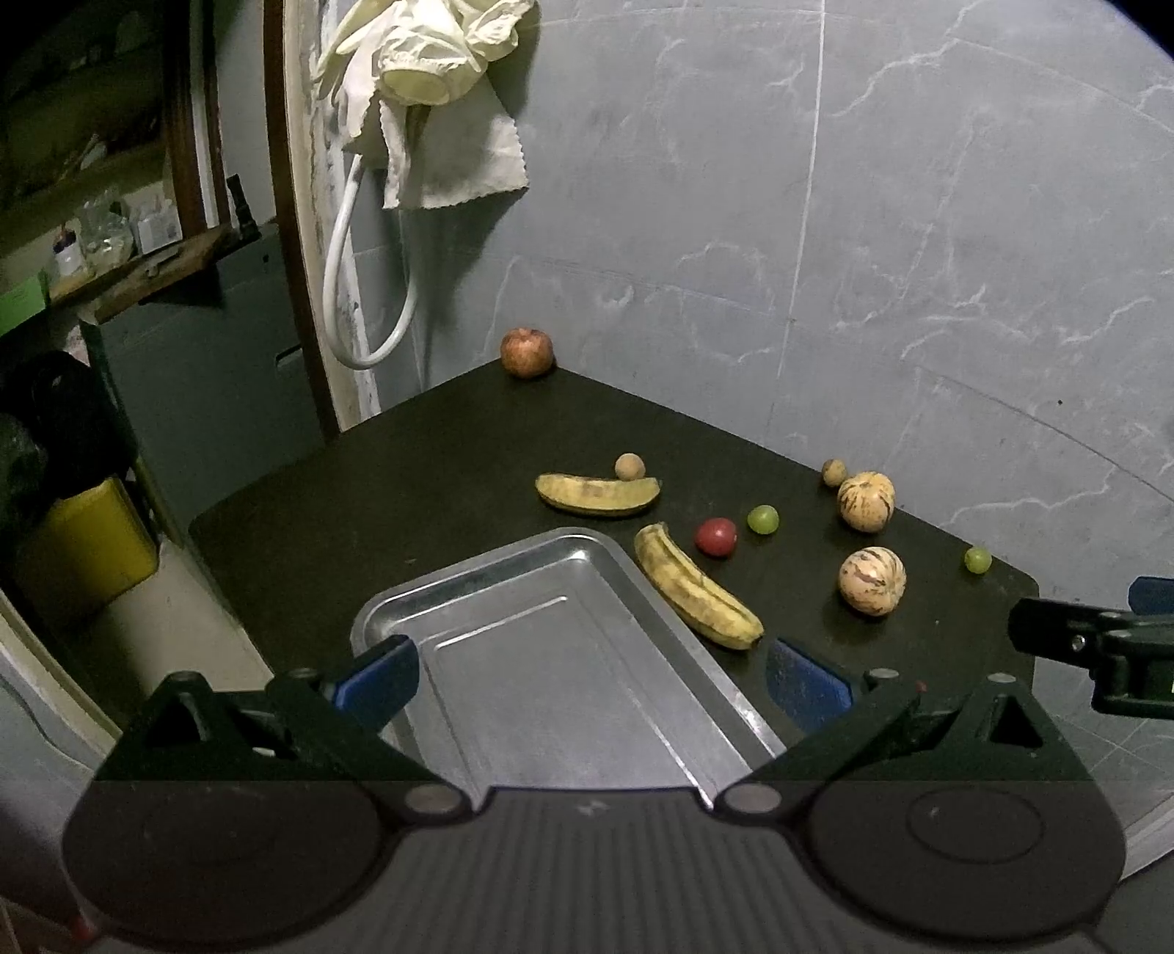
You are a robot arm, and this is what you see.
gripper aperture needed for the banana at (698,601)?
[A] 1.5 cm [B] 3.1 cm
[B] 3.1 cm
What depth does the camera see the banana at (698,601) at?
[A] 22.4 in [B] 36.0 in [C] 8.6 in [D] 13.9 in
[D] 13.9 in
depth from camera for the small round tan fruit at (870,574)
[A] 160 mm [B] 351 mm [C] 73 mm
[B] 351 mm
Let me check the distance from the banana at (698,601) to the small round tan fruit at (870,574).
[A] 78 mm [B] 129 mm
[B] 129 mm
